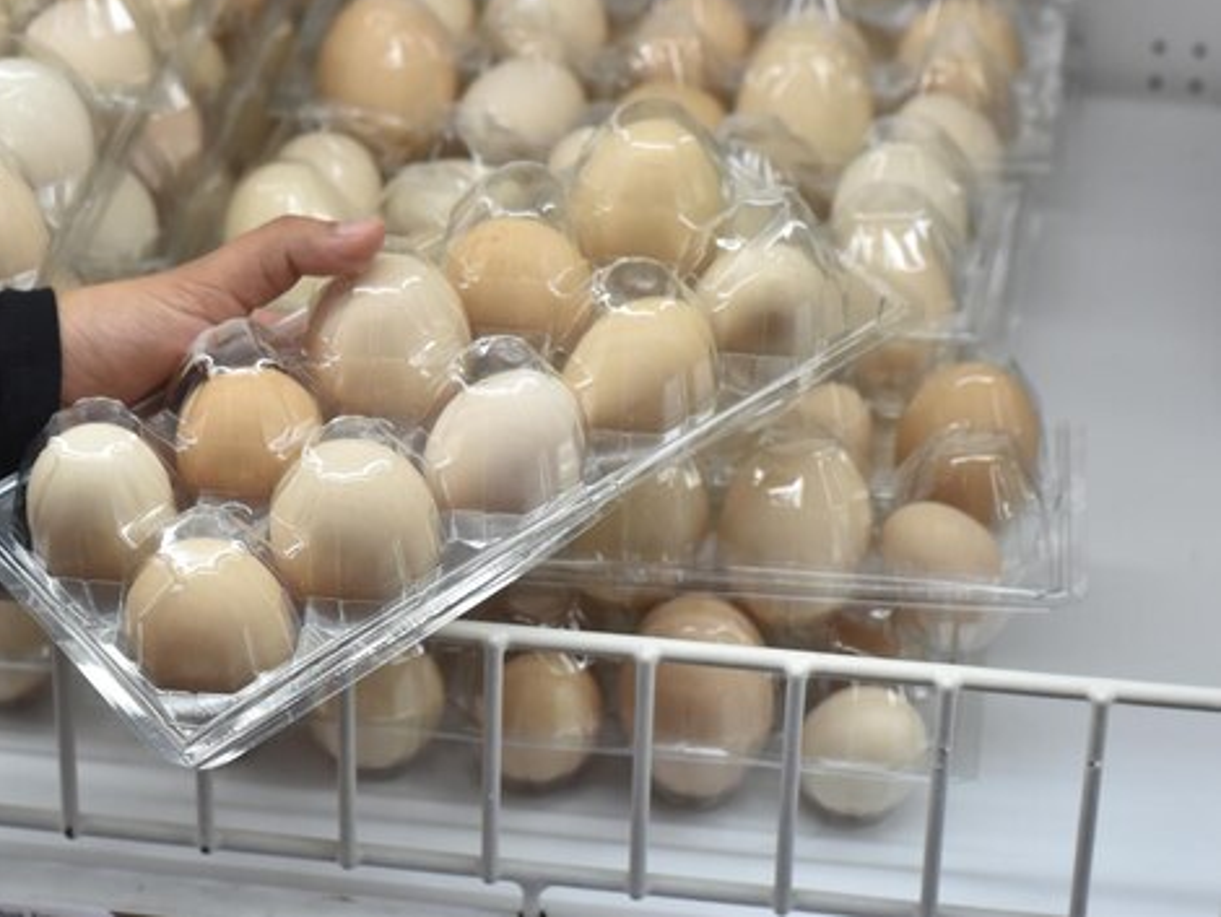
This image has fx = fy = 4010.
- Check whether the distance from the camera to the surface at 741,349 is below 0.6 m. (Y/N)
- N
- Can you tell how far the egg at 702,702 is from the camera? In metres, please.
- 1.110 m.
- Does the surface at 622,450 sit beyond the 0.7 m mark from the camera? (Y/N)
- Y
